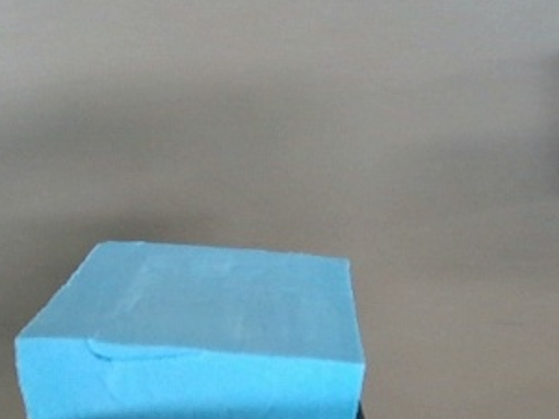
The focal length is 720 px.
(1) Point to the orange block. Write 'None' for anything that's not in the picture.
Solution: None
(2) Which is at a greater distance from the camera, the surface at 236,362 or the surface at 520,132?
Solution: The surface at 520,132 sits farther back.
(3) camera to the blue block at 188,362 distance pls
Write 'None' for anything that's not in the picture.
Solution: 5.1 inches from the camera.
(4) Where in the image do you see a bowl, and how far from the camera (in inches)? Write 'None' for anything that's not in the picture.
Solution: None
